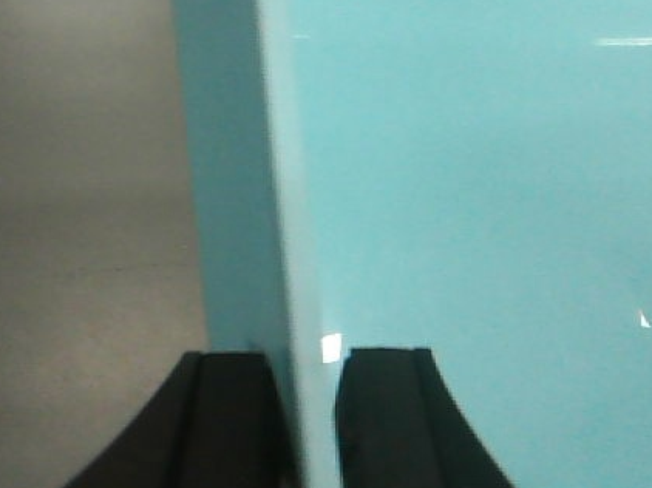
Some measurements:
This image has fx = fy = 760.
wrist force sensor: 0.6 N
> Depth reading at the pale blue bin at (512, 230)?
217 millimetres from the camera.
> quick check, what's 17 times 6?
17 times 6 is 102.
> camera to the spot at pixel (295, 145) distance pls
108 millimetres or so.
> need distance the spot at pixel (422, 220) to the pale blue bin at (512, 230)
Just about 26 millimetres.
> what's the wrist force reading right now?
The wrist force sensor reads 0.6 N.
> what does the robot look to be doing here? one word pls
Grasping
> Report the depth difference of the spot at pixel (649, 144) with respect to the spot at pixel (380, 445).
The spot at pixel (649, 144) is 147 millimetres farther back.
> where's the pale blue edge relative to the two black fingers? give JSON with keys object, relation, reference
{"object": "pale blue edge", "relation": "between", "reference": "two black fingers"}
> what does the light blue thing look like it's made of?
It looks like smooth, shiny plastic.
